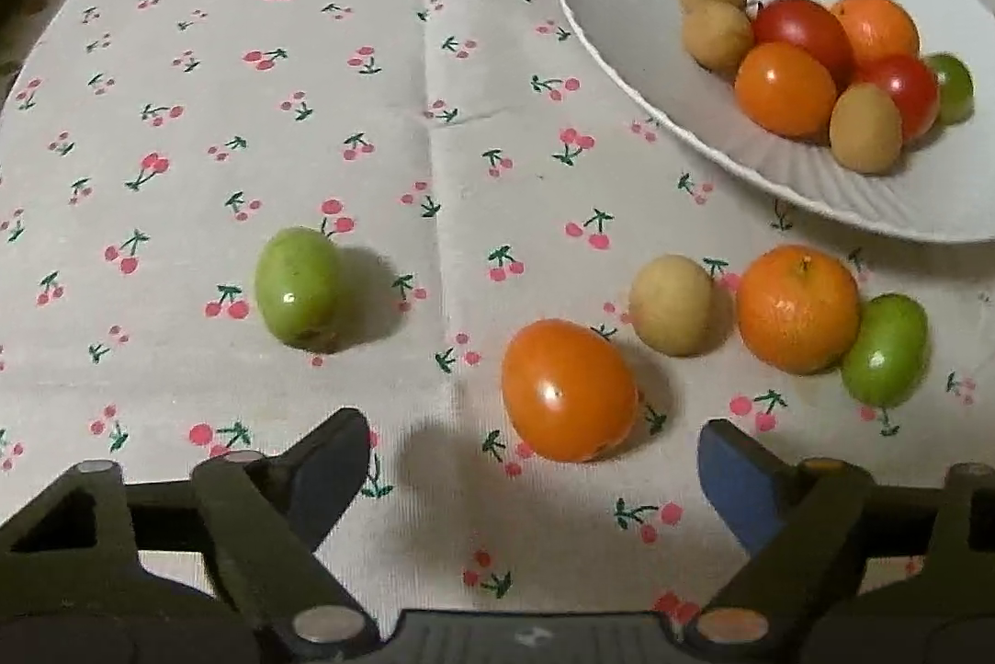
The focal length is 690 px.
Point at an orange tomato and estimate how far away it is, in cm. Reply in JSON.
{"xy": [570, 395], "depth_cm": 15.9}
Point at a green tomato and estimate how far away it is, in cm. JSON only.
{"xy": [887, 359], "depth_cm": 17.6}
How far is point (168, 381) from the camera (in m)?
0.17
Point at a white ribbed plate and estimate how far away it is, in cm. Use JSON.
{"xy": [984, 180], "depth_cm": 20.4}
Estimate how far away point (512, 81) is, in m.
0.25
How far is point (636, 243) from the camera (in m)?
0.21
